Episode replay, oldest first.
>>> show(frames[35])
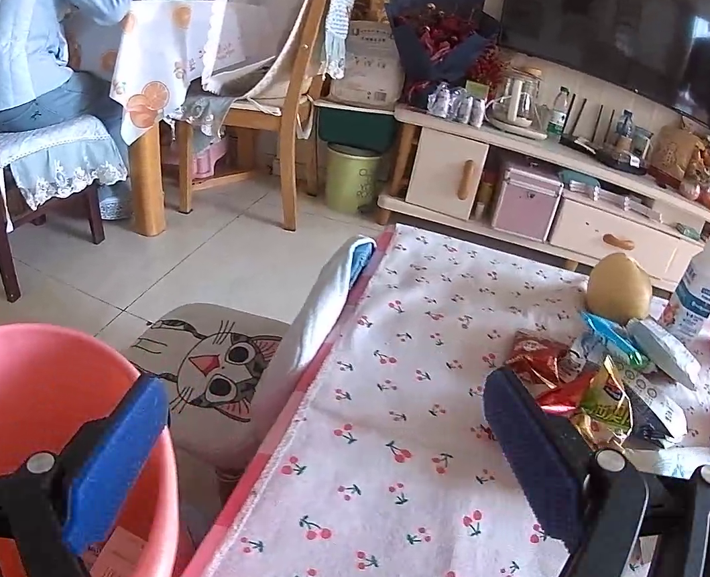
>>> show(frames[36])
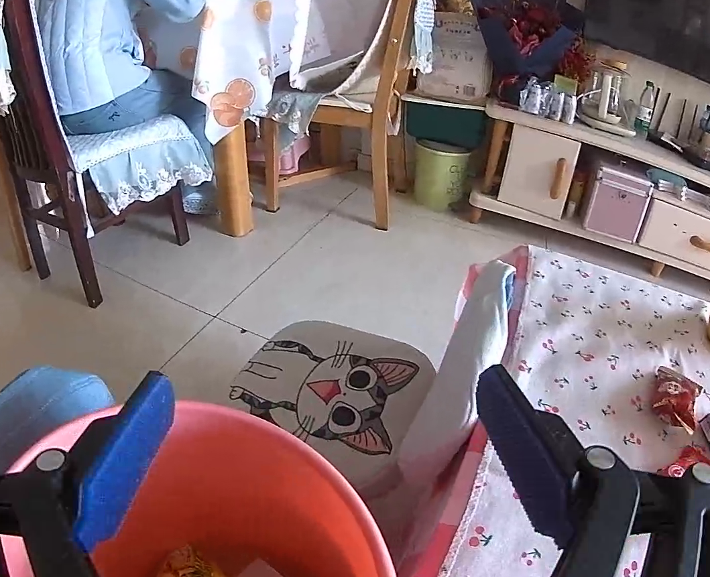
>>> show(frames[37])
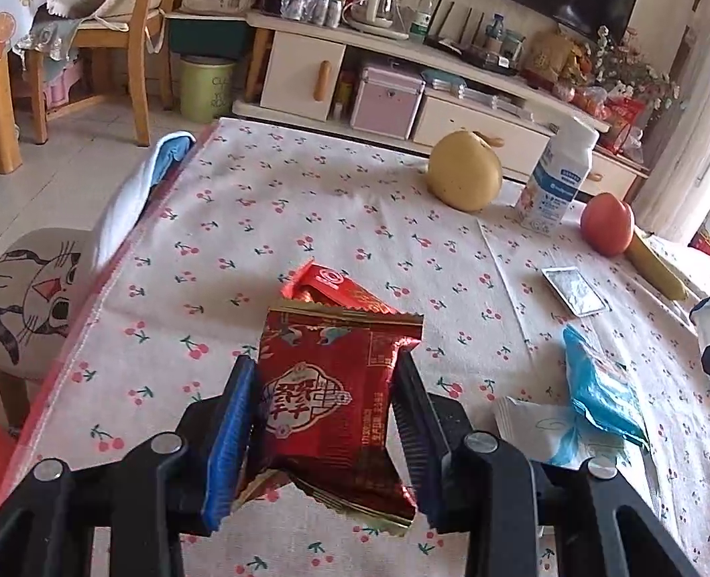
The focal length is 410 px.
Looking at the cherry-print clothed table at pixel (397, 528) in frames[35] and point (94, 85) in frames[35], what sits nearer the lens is the cherry-print clothed table at pixel (397, 528) in frames[35].
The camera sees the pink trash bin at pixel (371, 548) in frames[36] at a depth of 15.3 centimetres.
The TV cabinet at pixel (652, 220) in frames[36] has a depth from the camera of 113.2 centimetres.
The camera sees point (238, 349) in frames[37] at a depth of 22.9 centimetres.
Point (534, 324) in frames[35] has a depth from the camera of 37.9 centimetres.
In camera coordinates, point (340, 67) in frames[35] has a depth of 126.1 centimetres.
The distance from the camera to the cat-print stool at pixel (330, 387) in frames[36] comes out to 52.7 centimetres.
